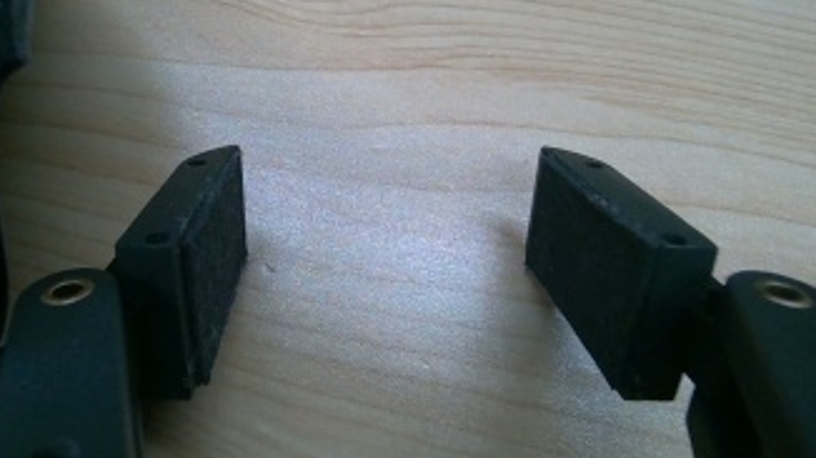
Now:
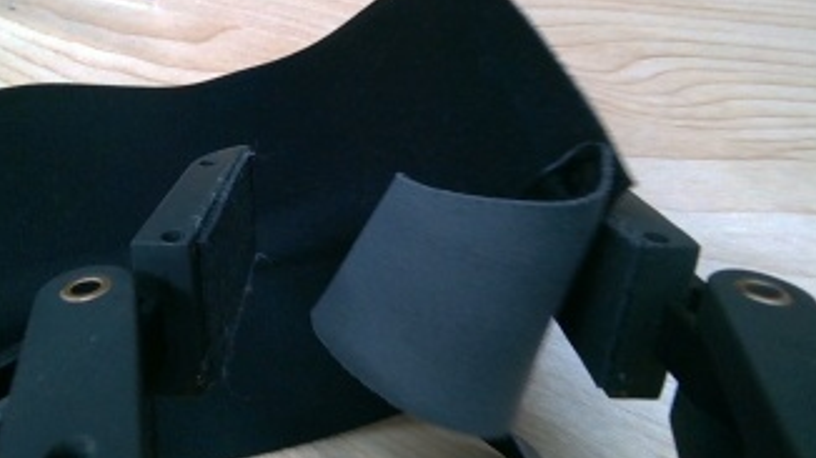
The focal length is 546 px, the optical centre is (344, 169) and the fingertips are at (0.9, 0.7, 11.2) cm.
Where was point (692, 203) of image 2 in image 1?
[342, 119]
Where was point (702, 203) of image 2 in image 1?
[353, 119]
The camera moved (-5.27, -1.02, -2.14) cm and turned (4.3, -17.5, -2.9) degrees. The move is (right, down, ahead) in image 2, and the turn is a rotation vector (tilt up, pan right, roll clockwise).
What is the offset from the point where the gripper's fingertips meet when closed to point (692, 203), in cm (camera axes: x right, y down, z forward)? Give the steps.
Same point in image 1: (342, 119)
Lens distortion: small
Corrected for the turn = (342, 119) rotated by (-4.3, 17.5, 2.9) degrees = (515, 163)
Shift in x = 515 - 692 = -177 px
Pixels from centre = 515 - 344 = 171 px
Depth = (focal length × move right - pixels from centre × move ahead) / shift = (546 × (-5.27) - 171 × (-2.14)) / (-177) = (-2877.42 - (-365.94)) / (-177) = -2511.48 / (-177) = 14.2 cm
Right of the camera = (x - centre x) × depth / focal length = (692 - 344) × 14.2 / 546 = 9.1 cm
Down from the camera = (y - centre y) × depth / focal length = (203 - 169) × 14.2 / 546 = 0.9 cm
Offset = (right, down, depth) - fingertips = (9.1, 0.9, 14.2) - (0.9, 0.7, 11.2) = (8.2, 0.2, 3.0) cm
Between the fingers? no
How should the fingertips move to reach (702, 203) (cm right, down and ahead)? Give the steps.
Same point in image 1: (353, 119)
Lens distortion: small
Corrected for the turn = (353, 119) rotated by (-4.3, 17.5, 2.9) degrees = (527, 164)
Shift in x = 527 - 702 = -175 px
Pixels from centre = 527 - 344 = 183 px
Depth = (focal length × move right - pixels from centre × move ahead) / shift = (546 × (-5.27) - 183 × (-2.14)) / (-175) = (-2877.42 - (-391.62)) / (-175) = -2485.8 / (-175) = 14.2 cm
Right of the camera = (x - centre x) × depth / focal length = (702 - 344) × 14.2 / 546 = 9.3 cm
Down from the camera = (y - centre y) × depth / focal length = (203 - 169) × 14.2 / 546 = 0.9 cm
Offset = (right, down, depth) - fingertips = (9.3, 0.9, 14.2) - (0.9, 0.7, 11.2) = (8.4, 0.2, 3.0) cm
Between the fingers? no
